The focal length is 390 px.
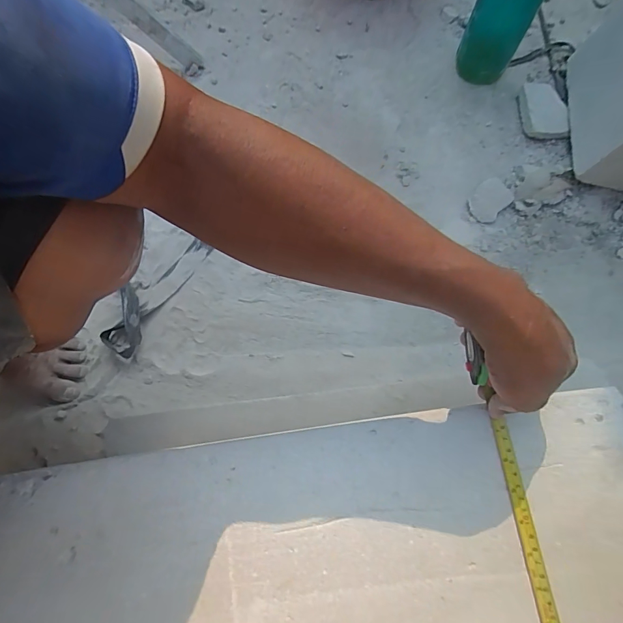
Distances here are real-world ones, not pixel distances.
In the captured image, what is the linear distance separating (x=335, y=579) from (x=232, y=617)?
9.0 centimetres

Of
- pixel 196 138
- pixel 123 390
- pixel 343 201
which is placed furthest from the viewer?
pixel 123 390

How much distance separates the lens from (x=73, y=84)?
160 millimetres

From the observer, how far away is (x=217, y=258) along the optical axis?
631 mm

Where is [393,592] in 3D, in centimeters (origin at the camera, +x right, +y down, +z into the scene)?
(6.8, 23.5, 32.7)

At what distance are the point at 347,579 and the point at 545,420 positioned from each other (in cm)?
22.7

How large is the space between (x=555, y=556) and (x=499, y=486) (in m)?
0.069

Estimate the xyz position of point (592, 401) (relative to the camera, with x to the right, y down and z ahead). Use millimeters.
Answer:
(264, 84, 367)

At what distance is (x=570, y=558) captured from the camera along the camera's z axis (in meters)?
0.334

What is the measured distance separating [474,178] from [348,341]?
360 mm

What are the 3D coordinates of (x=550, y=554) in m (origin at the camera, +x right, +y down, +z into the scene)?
(0.205, 0.209, 0.335)

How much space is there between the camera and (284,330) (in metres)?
0.598

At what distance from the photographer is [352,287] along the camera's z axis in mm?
279

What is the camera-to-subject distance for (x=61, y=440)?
55.7cm

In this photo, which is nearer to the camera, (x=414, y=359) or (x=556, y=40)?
(x=414, y=359)

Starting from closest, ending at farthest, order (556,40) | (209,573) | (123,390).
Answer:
(209,573)
(123,390)
(556,40)

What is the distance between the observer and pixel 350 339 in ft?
1.955

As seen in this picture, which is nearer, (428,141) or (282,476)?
(282,476)

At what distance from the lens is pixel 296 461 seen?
0.356 metres

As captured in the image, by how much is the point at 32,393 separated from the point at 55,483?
269mm

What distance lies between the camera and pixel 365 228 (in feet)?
0.788

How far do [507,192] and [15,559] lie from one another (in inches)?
31.05

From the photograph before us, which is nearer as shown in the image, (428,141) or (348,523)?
(348,523)
